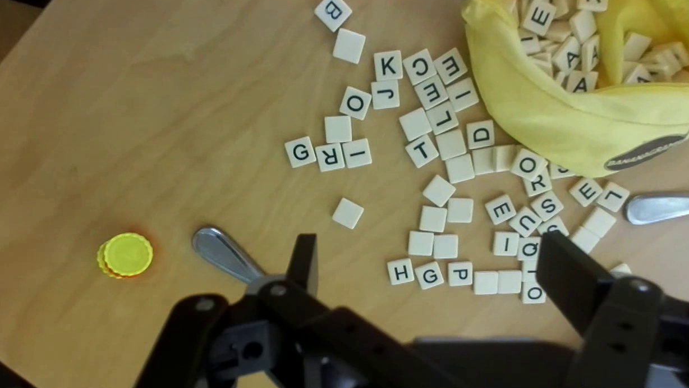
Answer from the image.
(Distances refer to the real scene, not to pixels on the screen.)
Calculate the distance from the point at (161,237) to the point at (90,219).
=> 5.5 centimetres
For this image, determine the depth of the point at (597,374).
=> 7.4 centimetres
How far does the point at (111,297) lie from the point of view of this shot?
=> 33.8 centimetres
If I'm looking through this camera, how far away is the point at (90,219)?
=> 32.1 centimetres
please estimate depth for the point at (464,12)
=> 24.7 centimetres
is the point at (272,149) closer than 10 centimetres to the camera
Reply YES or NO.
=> NO
